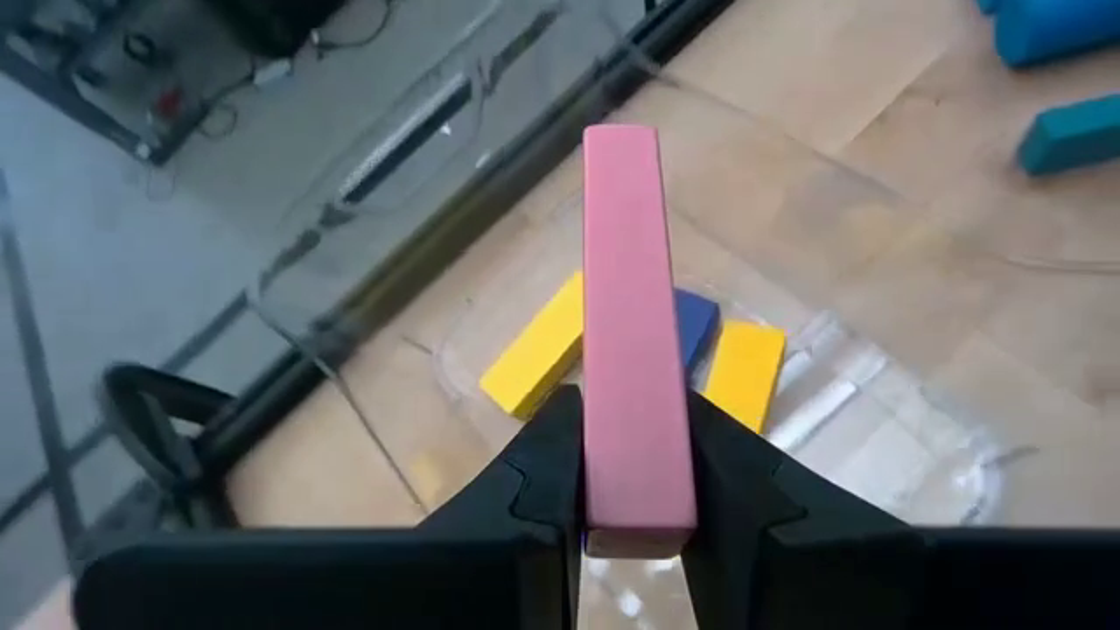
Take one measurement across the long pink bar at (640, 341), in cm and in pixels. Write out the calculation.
Real span: about 1.3 cm
Edges: (583, 343), (678, 340)
Apparent span = sqrt((678 - 583)^2 + (343 - 340)^2) = 95 px
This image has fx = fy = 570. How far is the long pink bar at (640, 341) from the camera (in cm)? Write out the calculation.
Distance from the camera = focal length * real span / apparent span = 570 * 1.3 / 95 = 7.8 cm
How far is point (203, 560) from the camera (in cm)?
3.5
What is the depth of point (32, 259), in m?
2.063
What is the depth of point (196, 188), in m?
1.897
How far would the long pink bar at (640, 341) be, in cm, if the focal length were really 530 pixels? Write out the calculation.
Distance from the camera = focal length * real span / apparent span = 530 * 1.3 / 95 = 7.3 cm
